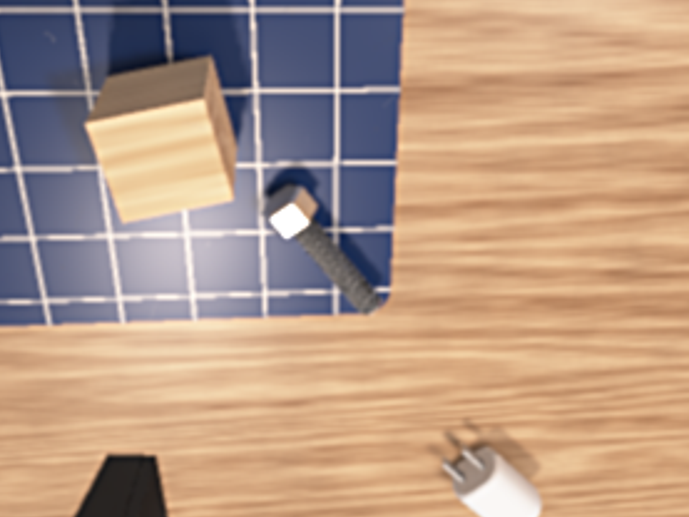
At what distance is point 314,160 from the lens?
14.12 inches

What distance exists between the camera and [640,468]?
1.541ft

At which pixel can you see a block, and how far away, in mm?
(165, 140), 300 mm

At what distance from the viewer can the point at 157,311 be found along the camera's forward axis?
0.392 meters

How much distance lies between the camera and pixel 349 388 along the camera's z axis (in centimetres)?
42.4

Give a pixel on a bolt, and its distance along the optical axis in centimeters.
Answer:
[297, 219], 35.1 centimeters

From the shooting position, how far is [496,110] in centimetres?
35.3

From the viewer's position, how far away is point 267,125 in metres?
0.349

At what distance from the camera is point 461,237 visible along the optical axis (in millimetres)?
384

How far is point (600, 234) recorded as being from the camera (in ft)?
1.275

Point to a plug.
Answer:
(493, 490)
